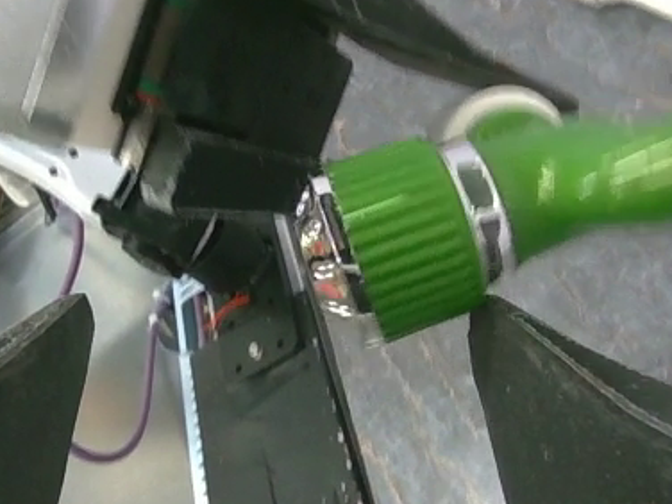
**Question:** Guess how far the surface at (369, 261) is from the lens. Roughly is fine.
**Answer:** Around 124 mm.

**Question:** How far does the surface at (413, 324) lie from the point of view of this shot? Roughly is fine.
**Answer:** Roughly 131 mm from the viewpoint.

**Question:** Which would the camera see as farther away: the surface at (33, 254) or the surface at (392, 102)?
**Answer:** Probably the surface at (33, 254).

